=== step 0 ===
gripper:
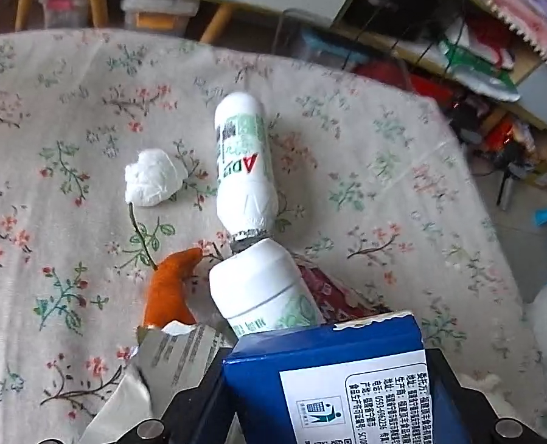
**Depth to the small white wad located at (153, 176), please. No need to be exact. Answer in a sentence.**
The distance from the camera to the small white wad located at (153, 176) is 21 cm.

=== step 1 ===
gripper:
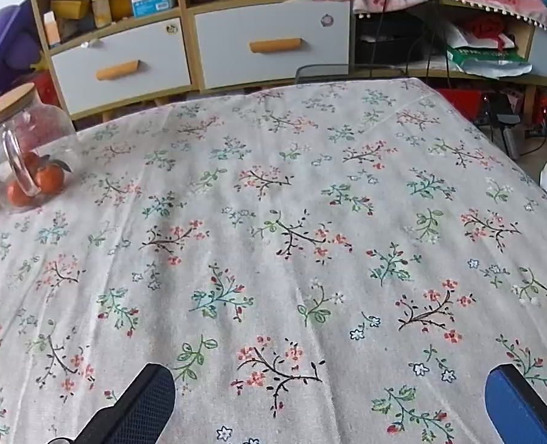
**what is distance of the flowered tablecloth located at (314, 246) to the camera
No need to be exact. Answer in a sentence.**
The range from the camera to the flowered tablecloth located at (314, 246) is 29 cm.

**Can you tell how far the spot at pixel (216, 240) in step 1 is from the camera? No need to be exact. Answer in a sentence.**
Relative to the camera, the spot at pixel (216, 240) in step 1 sits at a depth of 30 cm.

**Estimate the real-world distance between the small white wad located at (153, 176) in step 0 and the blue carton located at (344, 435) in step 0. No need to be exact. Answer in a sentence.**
The actual distance between the small white wad located at (153, 176) in step 0 and the blue carton located at (344, 435) in step 0 is close to 18 cm.

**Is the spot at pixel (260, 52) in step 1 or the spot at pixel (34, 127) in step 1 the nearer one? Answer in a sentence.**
Of the spot at pixel (260, 52) in step 1 and the spot at pixel (34, 127) in step 1, the one in front from the camera's view is the spot at pixel (34, 127) in step 1.

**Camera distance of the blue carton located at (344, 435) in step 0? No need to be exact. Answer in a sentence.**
The camera depth at the blue carton located at (344, 435) in step 0 is 8 cm.

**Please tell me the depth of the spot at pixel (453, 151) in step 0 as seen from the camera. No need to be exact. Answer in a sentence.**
The range from the camera to the spot at pixel (453, 151) in step 0 is 37 cm.

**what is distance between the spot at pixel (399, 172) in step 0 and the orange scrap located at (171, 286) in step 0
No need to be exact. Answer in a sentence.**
A string stretched from the spot at pixel (399, 172) in step 0 to the orange scrap located at (171, 286) in step 0 would measure 23 cm.

